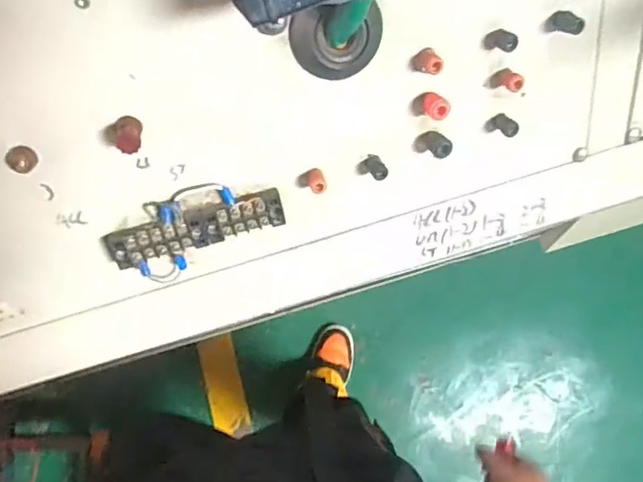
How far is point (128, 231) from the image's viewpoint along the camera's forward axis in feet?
1.24

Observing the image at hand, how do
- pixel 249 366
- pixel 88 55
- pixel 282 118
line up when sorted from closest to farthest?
1. pixel 88 55
2. pixel 282 118
3. pixel 249 366

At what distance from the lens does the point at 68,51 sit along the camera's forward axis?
0.32 metres

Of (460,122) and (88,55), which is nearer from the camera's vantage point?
(88,55)

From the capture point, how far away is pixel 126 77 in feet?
1.09

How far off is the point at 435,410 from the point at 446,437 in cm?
7.0

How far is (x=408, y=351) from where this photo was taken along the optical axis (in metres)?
1.36

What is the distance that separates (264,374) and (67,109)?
3.629ft

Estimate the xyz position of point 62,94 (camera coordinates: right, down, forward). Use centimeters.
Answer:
(-15.1, -8.5, 32.8)

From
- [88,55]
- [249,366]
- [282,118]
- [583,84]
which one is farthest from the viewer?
[249,366]

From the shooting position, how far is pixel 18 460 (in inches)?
47.92

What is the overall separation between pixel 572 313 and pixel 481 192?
1.09 m

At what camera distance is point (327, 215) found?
407 millimetres

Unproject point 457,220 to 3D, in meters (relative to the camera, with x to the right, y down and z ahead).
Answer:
(0.107, -0.016, 0.442)

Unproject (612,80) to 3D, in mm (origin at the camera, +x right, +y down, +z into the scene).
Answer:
(213, -117, 413)

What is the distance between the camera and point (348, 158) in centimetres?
39.3

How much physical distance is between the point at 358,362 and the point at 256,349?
0.26m

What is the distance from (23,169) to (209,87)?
121 mm

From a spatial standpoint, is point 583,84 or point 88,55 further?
point 583,84

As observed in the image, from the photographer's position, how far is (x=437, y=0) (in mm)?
351

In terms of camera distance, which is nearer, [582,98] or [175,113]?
[175,113]

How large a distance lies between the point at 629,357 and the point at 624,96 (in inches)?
49.48

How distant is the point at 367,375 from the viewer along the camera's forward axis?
4.535ft
